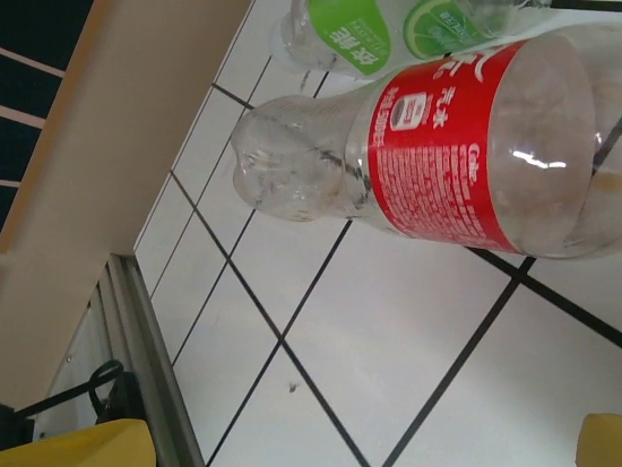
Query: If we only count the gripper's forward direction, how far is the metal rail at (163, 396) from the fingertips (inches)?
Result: 7.7 in
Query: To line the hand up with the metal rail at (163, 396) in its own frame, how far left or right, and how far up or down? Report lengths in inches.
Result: 5.9 in left / 6.4 in down
